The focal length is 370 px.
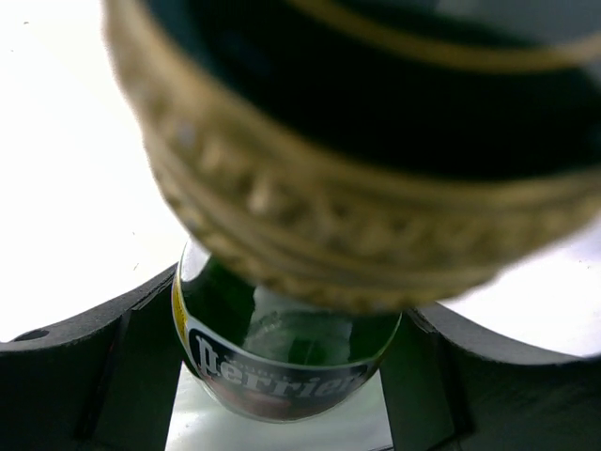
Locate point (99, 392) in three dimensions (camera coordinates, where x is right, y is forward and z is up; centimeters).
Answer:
(-4.2, 7.6, -3.4)

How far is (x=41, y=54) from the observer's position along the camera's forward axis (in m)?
0.22

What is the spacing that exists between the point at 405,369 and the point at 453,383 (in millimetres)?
33

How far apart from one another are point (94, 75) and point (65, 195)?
0.262ft

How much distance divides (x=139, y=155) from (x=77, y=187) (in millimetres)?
36

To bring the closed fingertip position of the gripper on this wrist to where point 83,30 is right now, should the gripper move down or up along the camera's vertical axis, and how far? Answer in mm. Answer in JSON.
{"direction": "up", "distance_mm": 143}

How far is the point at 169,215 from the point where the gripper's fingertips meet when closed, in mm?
84

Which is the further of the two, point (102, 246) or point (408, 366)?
point (102, 246)

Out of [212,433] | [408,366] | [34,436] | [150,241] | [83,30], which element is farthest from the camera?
[83,30]

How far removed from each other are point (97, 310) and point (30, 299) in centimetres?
11.4

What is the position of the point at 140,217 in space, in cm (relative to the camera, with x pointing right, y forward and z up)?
(-8.5, 19.6, 0.6)

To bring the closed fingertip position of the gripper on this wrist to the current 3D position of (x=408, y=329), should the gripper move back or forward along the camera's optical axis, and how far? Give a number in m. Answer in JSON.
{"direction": "back", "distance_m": 0.052}

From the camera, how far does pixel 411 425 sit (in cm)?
9.4

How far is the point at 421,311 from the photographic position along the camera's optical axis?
96 millimetres

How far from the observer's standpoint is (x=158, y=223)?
19.6 centimetres

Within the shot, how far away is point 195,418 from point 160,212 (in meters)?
0.10

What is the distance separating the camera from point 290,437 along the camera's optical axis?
0.17 m

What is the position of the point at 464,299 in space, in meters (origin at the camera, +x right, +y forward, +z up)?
(0.092, 0.203, -0.040)

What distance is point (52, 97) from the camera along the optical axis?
0.21m

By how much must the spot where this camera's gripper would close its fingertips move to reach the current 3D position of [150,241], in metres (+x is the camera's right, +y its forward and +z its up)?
(-0.072, 0.043, 0.010)

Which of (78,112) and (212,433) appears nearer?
(212,433)

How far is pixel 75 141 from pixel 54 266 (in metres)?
0.07

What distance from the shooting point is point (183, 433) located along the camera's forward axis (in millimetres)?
165

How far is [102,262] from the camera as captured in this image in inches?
7.30

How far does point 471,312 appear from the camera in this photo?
201 millimetres

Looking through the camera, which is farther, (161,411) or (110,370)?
(161,411)

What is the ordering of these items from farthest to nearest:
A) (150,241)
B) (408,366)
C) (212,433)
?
1. (150,241)
2. (212,433)
3. (408,366)
